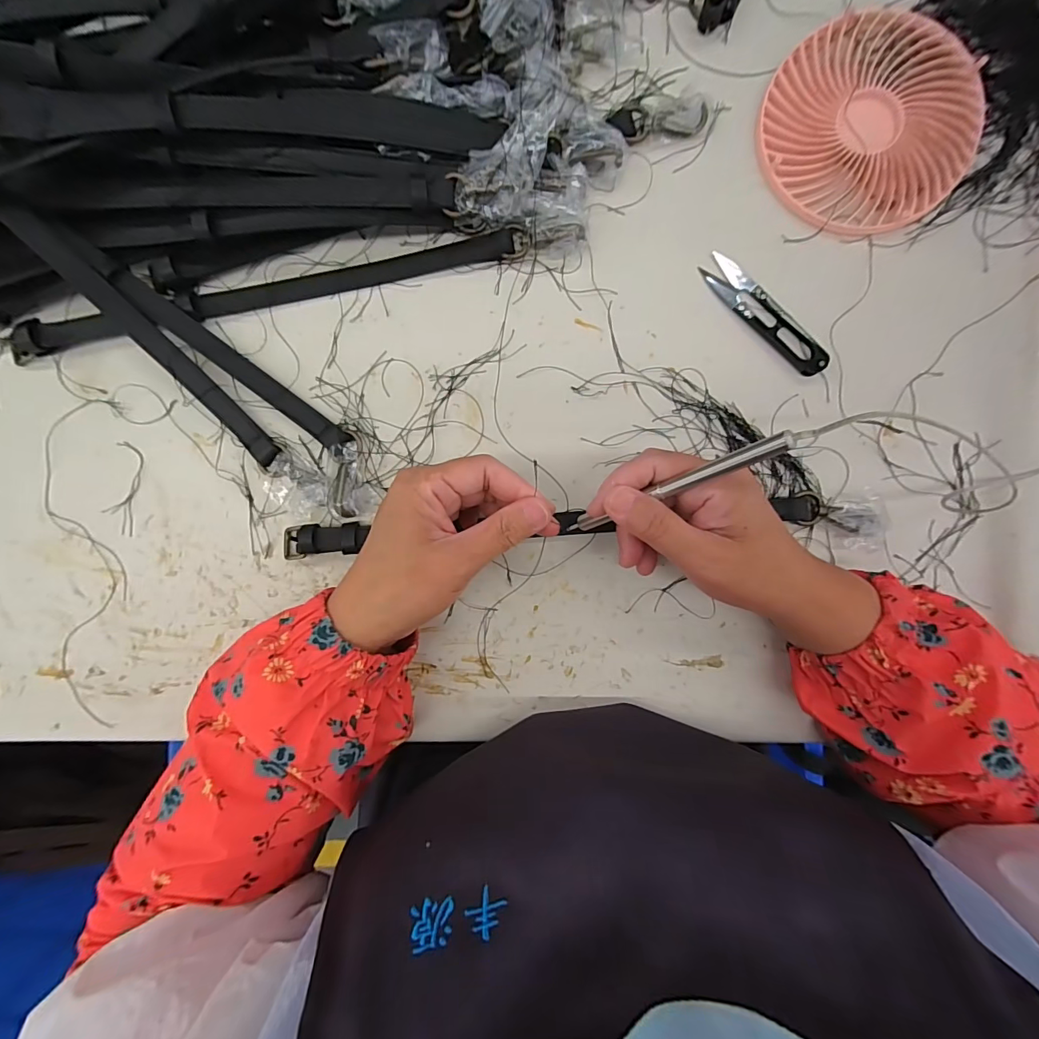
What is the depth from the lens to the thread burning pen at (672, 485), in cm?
23.5
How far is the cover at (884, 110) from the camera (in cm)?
28.7
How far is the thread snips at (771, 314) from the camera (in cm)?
28.7
